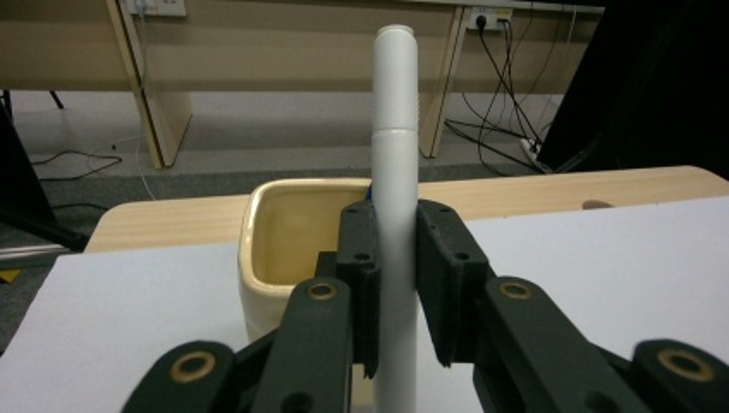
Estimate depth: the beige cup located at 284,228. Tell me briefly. Measured from the camera, the beige cup located at 284,228 is 22.1 cm away.
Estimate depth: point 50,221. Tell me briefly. Measured from the camera, point 50,221 is 114.4 cm away.
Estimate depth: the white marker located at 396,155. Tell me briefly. Measured from the camera, the white marker located at 396,155 is 10.3 cm away.
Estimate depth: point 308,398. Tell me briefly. Measured from the camera, point 308,398 is 4.8 cm away.
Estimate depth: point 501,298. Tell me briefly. Measured from the camera, point 501,298 is 6.8 cm away.
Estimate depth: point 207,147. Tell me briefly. Measured from the camera, point 207,147 is 183.0 cm away.
